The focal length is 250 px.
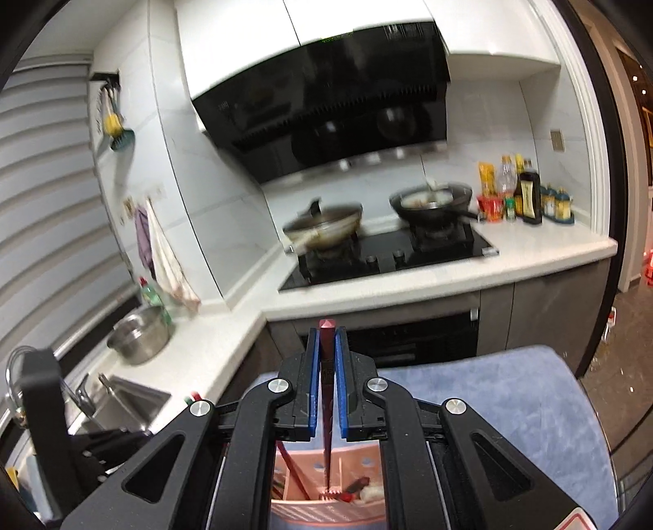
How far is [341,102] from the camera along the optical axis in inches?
29.00

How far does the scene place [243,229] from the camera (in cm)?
101.5

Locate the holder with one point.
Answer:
(327, 506)

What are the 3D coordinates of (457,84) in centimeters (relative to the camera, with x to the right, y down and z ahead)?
(60.9, -89.3, 81.7)

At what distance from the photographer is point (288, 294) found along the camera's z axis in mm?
857

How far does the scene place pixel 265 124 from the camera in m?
0.793

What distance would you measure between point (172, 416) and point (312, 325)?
508mm

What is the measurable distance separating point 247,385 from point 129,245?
77.4 cm

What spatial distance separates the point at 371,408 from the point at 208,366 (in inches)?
25.22

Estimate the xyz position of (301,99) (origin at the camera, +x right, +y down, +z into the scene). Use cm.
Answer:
(-9.2, -60.3, 71.8)

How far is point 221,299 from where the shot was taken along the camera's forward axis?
2.714ft

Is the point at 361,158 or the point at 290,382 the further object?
the point at 361,158

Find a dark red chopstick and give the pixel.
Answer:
(327,391)

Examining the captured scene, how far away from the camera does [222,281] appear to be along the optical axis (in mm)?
841

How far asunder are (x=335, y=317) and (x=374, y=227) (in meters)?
0.593

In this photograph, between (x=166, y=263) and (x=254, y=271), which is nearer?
(x=166, y=263)

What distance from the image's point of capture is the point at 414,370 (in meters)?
0.471

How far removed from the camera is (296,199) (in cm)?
122.8

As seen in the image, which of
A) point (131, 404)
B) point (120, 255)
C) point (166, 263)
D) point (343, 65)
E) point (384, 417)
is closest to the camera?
point (384, 417)
